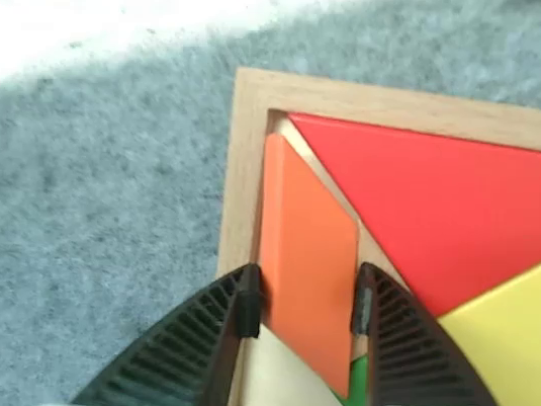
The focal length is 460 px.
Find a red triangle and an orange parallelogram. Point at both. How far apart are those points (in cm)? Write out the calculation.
Red triangle: at (432, 201), depth ≈ 11.8 cm
Orange parallelogram: at (305, 242), depth ≈ 11.6 cm
Offset across the image ≈ 3.4 cm
Depth offset = 11.8 - 11.6 = 0.2 cm
Distance = sqrt(offset across the image^2 + depth offset^2) = sqrt(3.4^2 + 0.2^2) = 3.4 cm
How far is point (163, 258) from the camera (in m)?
0.149
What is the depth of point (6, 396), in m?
0.179
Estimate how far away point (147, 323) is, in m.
0.156
